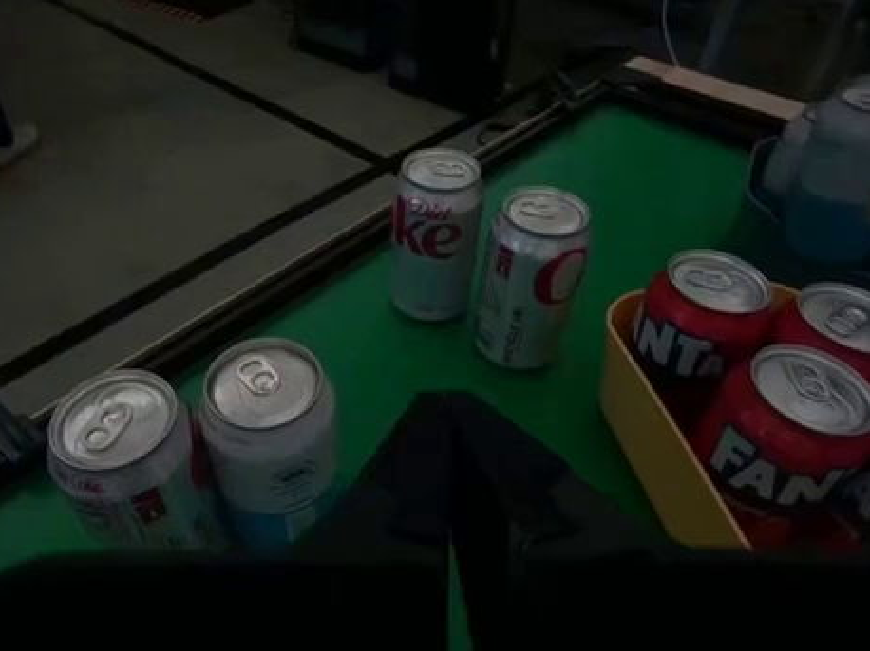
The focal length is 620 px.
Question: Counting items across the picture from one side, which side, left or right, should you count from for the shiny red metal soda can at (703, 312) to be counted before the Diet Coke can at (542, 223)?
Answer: right

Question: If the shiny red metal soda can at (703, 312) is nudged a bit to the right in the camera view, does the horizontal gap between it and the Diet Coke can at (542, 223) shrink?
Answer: no

